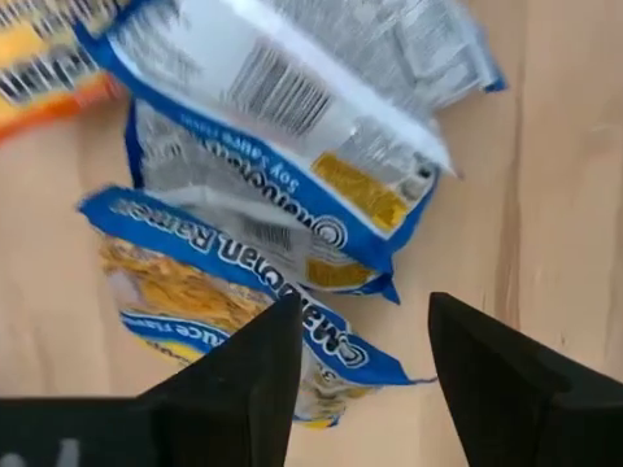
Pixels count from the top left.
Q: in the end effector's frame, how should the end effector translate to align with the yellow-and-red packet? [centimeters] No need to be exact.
14 to the left and 6 up
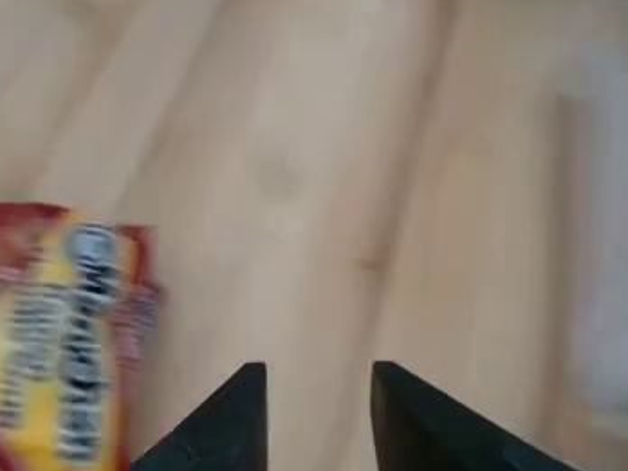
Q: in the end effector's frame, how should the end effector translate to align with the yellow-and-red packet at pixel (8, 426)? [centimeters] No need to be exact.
10 to the left and 6 down
